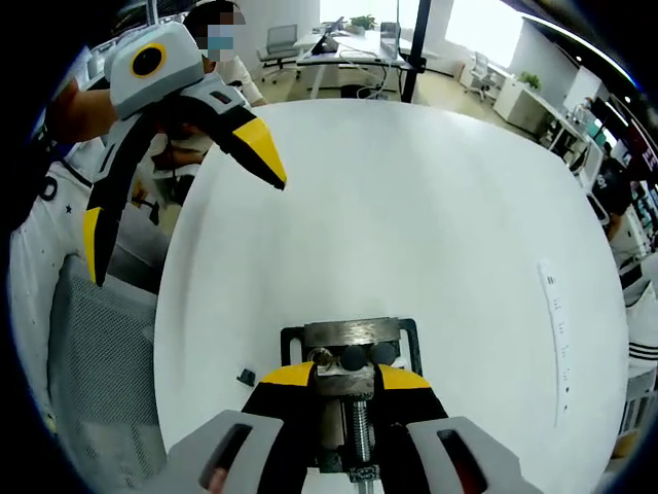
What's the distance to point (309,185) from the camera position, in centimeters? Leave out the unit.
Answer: 29.7
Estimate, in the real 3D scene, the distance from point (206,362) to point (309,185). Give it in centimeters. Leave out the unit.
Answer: 26.7
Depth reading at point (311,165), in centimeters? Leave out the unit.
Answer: 31.6
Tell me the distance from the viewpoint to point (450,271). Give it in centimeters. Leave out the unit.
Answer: 24.6
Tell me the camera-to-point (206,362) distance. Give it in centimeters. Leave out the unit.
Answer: 19.2
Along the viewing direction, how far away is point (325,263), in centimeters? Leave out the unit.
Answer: 24.6
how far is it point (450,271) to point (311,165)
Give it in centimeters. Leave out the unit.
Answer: 25.4
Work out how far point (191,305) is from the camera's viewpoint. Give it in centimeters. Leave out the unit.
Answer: 21.9
